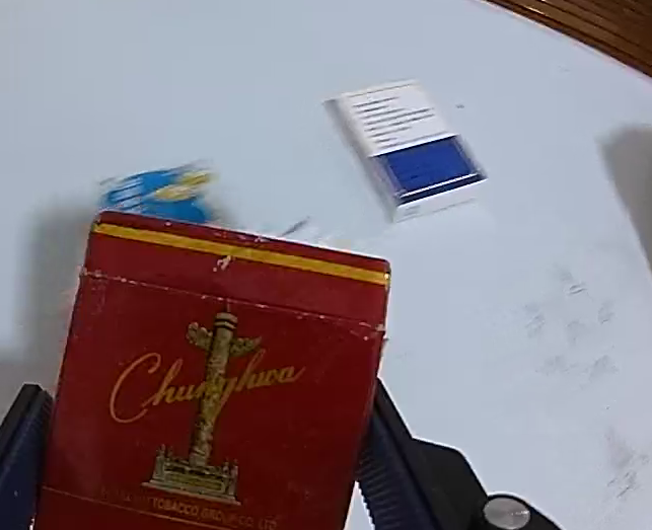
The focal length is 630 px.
(1) Range to point (326, 193)?
Solution: ~13.9 in
(2) Estimate the camera's range to point (201, 47).
Solution: ~15.5 in
(3) depth of point (156, 336)
Solution: ~4.1 in
(4) camera to point (534, 208) distance pls
Solution: ~14.6 in
